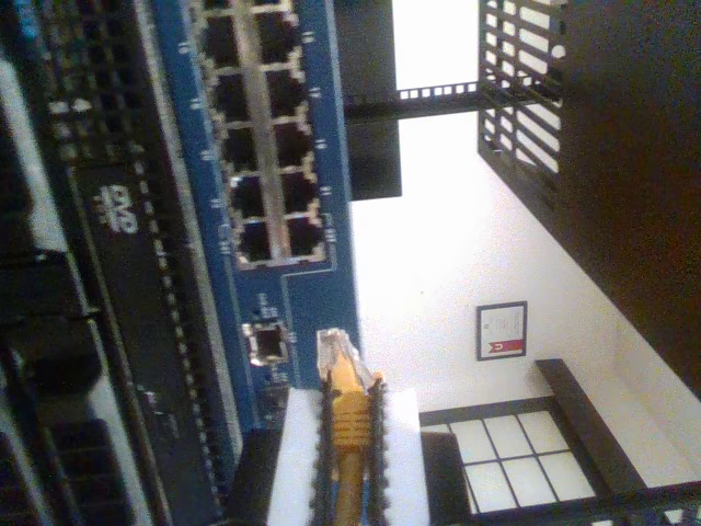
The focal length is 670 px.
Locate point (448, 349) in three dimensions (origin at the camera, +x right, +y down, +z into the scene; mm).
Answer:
(518, 510, 3852)

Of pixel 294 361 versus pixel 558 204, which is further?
pixel 558 204

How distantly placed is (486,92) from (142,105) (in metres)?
0.46

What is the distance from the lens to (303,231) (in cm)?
19.4

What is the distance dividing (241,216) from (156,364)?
0.05 meters

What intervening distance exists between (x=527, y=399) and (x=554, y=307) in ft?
2.08

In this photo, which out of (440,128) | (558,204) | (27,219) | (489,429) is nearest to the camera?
(27,219)

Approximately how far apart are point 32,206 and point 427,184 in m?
3.16

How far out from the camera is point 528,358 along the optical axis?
13.211 feet

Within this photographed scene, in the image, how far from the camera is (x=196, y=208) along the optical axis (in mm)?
185

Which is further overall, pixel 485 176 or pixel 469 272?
pixel 469 272

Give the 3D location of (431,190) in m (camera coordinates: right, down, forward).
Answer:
(0.357, -0.348, 3.293)

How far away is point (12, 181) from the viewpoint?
161mm

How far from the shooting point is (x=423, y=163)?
3216 mm

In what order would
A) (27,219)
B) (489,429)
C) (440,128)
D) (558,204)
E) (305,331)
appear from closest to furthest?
(27,219), (305,331), (558,204), (440,128), (489,429)

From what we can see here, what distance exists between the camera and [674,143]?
295 millimetres

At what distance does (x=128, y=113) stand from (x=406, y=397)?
9.5 centimetres

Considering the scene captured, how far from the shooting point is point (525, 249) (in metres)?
3.57

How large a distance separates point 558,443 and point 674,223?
368.0 cm

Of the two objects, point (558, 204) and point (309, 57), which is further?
point (558, 204)

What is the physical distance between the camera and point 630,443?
3.59 meters

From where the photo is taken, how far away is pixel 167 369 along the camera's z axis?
7.71 inches

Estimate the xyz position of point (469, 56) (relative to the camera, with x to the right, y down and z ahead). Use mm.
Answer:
(403, -745, 2447)
